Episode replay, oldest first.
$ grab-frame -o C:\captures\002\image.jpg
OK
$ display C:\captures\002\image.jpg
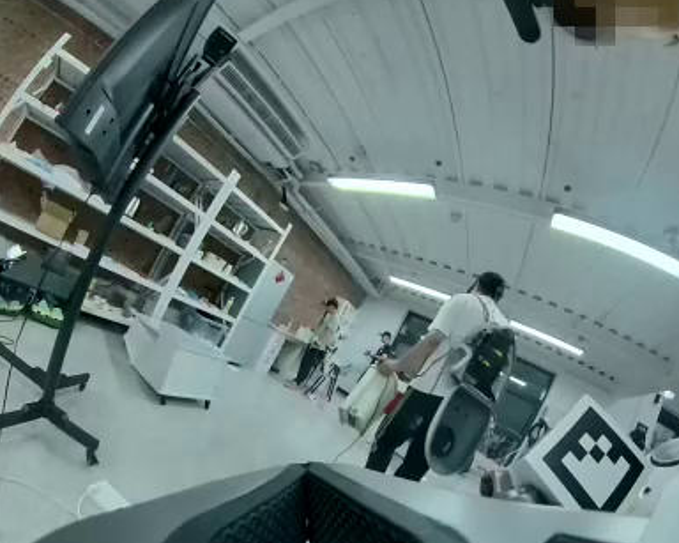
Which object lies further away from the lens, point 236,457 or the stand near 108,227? point 236,457
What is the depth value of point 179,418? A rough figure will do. 4 ft
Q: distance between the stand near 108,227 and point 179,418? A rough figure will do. 4 ft
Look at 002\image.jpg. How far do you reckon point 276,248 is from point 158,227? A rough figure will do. 5 ft
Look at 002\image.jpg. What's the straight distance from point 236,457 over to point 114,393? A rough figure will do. 3 ft
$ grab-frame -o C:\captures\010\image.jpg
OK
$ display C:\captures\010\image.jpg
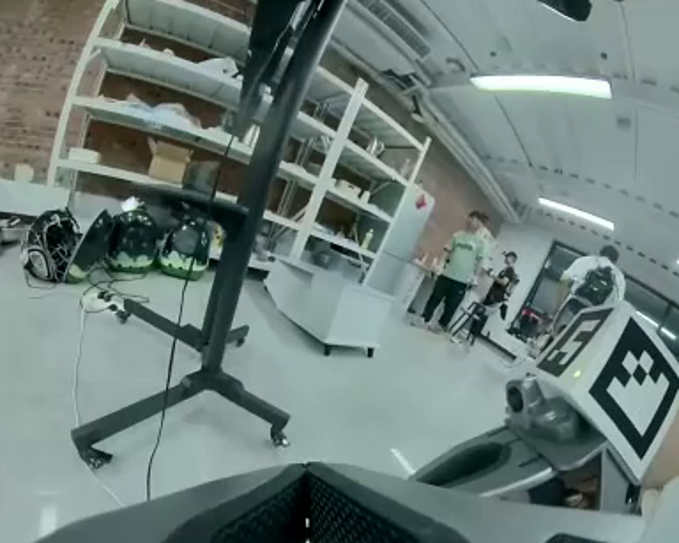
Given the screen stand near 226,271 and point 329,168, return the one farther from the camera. point 329,168
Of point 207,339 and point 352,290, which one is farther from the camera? point 352,290
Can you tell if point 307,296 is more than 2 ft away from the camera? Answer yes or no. yes
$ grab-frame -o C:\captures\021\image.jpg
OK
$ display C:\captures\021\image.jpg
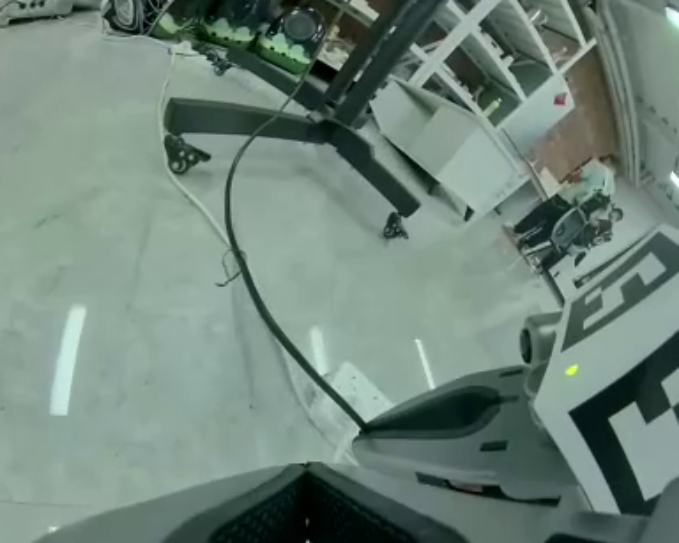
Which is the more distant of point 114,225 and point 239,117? point 239,117
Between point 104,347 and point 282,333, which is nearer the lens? point 104,347
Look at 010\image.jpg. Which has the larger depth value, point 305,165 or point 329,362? point 305,165
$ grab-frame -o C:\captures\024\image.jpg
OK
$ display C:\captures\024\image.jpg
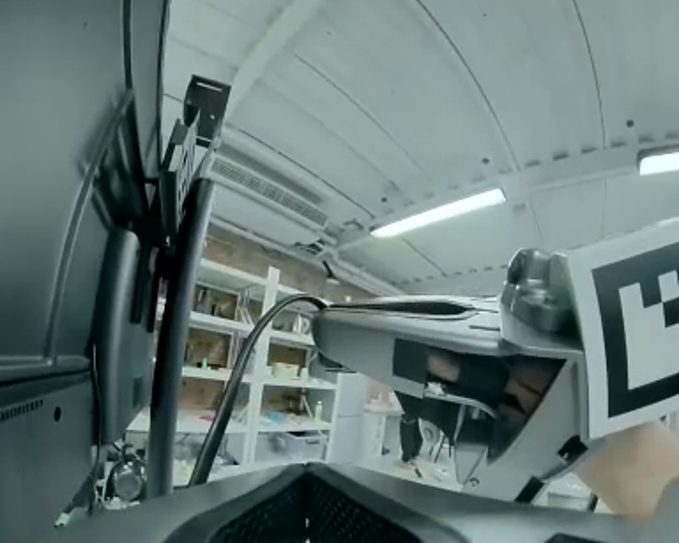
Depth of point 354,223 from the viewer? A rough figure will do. 8 ft
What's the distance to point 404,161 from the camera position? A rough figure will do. 7 ft
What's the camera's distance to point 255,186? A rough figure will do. 8 ft
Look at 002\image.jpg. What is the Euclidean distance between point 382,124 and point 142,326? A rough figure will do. 9 ft
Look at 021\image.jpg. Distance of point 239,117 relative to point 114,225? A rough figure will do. 1 ft
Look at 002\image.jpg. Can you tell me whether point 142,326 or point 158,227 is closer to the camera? point 142,326
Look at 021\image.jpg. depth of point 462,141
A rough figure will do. 4 ft
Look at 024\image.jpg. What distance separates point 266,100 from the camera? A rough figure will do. 6 ft
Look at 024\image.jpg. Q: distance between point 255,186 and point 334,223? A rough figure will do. 4 ft
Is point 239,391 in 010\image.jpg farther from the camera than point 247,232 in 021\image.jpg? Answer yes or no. yes
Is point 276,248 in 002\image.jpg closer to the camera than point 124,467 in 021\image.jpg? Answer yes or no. no
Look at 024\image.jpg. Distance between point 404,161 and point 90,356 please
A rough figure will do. 8 ft
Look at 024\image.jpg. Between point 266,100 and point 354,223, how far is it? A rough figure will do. 4 ft
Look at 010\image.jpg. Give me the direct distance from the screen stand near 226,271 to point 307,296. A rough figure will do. 3 ft
